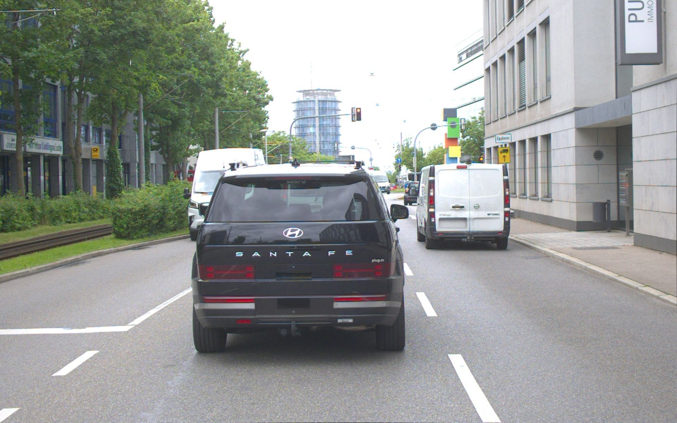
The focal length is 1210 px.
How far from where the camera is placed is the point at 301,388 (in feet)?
30.5

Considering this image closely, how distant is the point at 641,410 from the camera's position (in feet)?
26.7

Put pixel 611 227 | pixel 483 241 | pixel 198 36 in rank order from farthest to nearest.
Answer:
pixel 198 36 > pixel 611 227 > pixel 483 241

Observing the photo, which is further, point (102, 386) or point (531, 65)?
point (531, 65)

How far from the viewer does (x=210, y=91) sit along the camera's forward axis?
72265 mm

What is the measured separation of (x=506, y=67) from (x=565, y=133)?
54.5 feet

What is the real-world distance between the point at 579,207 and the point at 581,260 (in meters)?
11.4

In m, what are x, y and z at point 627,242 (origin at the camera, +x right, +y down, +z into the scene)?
(6.71, 0.81, 27.90)

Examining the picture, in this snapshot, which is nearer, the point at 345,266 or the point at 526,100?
the point at 345,266

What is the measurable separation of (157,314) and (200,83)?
48531 mm

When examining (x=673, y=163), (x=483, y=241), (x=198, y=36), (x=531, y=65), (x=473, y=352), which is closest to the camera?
(x=473, y=352)

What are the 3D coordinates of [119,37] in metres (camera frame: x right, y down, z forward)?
(-8.90, -6.93, 49.65)

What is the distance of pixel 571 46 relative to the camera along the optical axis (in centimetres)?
3434

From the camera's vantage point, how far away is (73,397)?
888 cm

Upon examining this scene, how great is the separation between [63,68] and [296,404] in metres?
33.8

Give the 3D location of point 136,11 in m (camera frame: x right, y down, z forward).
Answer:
(-8.28, -8.06, 50.04)

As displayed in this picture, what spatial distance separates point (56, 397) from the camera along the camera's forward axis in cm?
892

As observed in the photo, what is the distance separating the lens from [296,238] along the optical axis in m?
9.55

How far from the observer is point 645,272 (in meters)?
19.4

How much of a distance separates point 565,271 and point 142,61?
32141mm

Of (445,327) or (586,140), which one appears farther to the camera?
(586,140)

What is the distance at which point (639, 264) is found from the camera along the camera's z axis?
20.9m

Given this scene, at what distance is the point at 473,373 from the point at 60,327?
6033 millimetres
